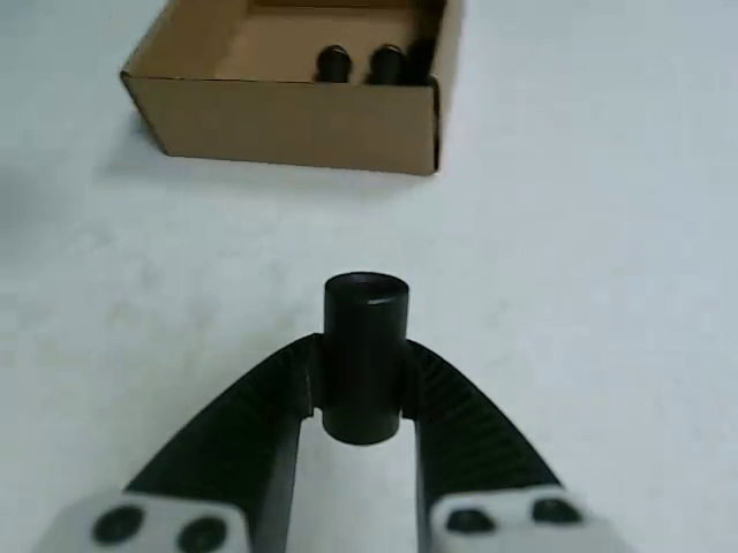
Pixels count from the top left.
Question: How much distance separates the camera from the surface at x=409, y=40, in cm? Just the number.
Answer: 33.0

Question: Compute the depth of the black sleeve at x=367, y=311 in camera coordinates. Answer in cm. Just the number.
Answer: 11.5

Question: Based on this photo, what's the distance between the black sleeve at x=367, y=311 and the surface at x=338, y=469, in cm? Just the number.
Answer: 9.0

Question: What distance separates the surface at x=74, y=166 from the surface at x=409, y=40, in cm? Just the number.
Answer: 21.1

Question: Based on this photo, what's the distance between the surface at x=60, y=195 and the surface at x=403, y=169, in cm? Just the number.
Answer: 18.0

Question: does the surface at x=338, y=469 sit further than 9 cm away from the lens
Answer: yes

